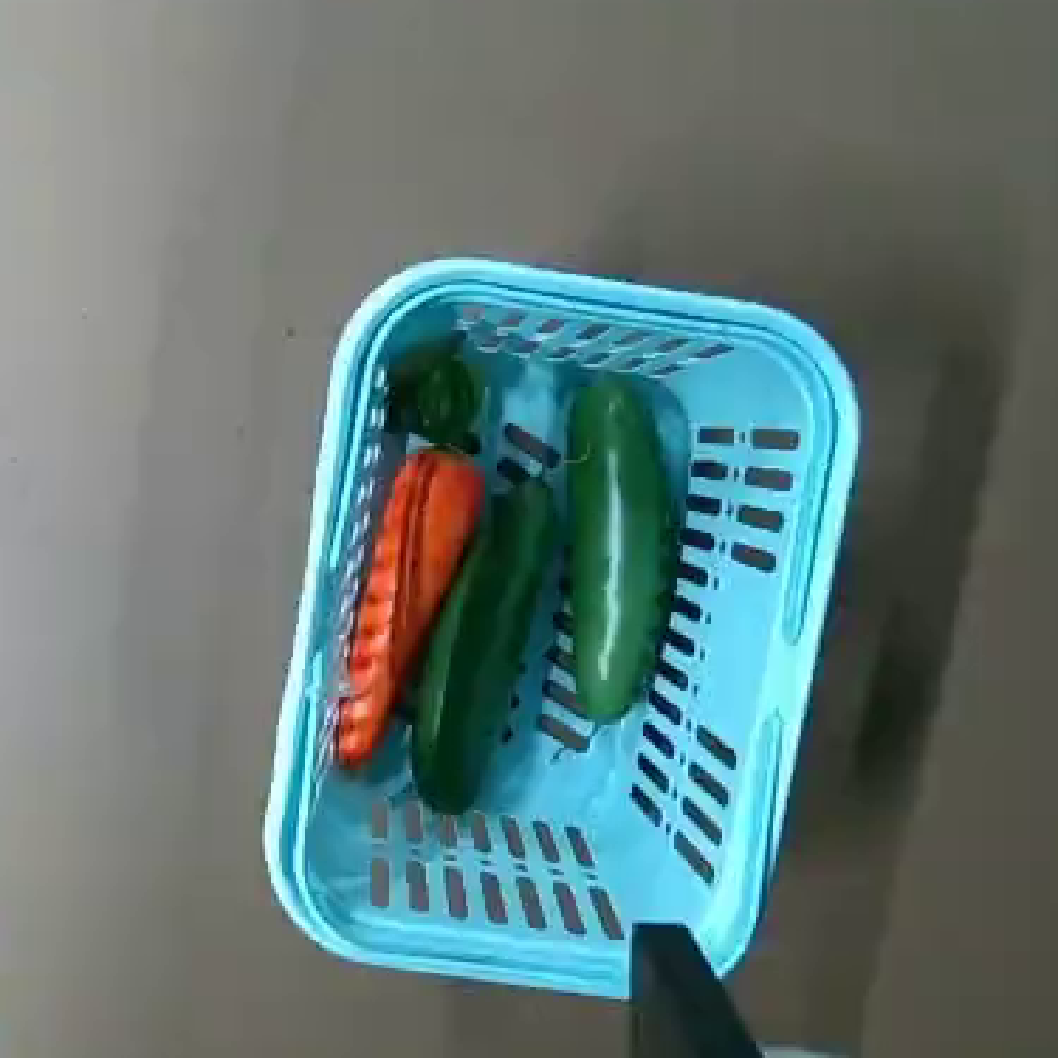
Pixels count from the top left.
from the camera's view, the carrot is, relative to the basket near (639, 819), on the left.
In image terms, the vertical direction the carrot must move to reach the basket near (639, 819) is down.
